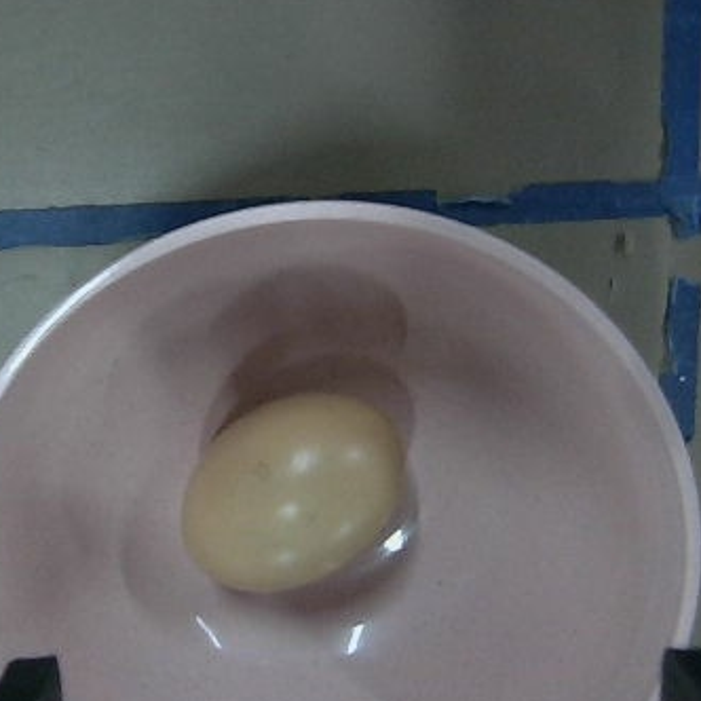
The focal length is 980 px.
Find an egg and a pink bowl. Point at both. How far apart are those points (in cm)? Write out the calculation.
Egg: pixel (298, 488), depth ≈ 22.2 cm
Pink bowl: pixel (463, 689), depth ≈ 22.9 cm
Gap in the image plane ≈ 6.2 cm
Depth gap = 22.9 − 22.2 = 0.7 cm
Distance = √(gap in the image plane² + depth gap²) = √(6.2² + 0.7²) = 6.2 cm
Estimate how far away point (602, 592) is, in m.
0.211
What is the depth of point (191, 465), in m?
0.237
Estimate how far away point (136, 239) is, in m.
0.234
